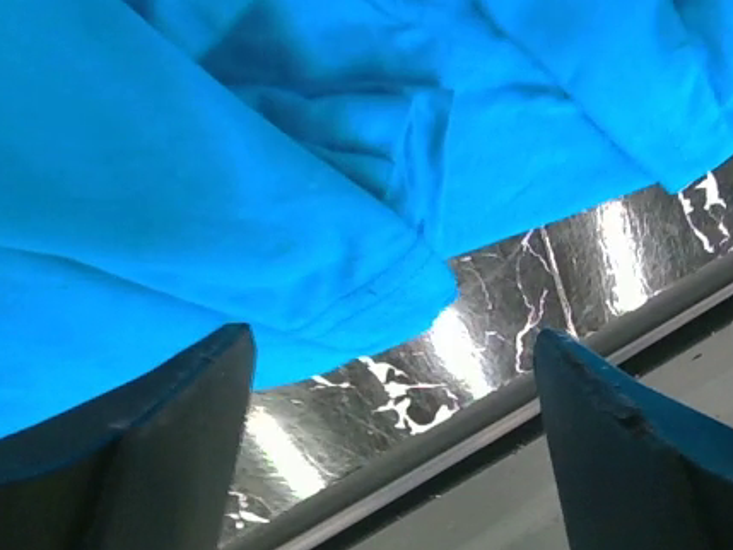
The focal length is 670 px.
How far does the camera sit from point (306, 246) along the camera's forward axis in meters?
0.186

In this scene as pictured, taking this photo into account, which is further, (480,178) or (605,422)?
(480,178)

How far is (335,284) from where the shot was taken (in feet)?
0.646

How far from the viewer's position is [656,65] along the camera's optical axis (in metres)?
0.216

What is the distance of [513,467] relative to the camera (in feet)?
1.060

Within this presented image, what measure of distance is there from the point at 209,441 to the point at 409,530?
0.228 m

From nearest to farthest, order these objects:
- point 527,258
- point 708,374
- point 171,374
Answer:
1. point 171,374
2. point 527,258
3. point 708,374

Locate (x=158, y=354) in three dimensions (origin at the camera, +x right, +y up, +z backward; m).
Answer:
(-0.064, -0.024, -0.210)

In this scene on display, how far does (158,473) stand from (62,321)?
0.114 metres

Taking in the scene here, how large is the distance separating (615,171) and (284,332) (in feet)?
0.448

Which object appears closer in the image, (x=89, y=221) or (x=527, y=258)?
(x=89, y=221)

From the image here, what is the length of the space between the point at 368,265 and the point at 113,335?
0.258ft

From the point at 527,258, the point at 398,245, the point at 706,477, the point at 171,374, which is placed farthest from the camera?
the point at 527,258

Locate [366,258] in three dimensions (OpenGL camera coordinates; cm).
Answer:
(0.0, 0.5, -19.2)

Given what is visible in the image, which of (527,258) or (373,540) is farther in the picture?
(373,540)

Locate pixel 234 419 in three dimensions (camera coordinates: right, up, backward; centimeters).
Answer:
(-2.7, -3.0, -14.0)

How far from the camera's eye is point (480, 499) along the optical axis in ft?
1.073

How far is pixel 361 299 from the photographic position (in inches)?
8.08

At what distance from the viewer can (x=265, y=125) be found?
0.170m

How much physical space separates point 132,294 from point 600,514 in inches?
5.63

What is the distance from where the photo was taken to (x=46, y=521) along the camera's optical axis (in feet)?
0.222

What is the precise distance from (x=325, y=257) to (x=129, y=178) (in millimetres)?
55

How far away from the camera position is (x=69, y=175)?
6.51 inches
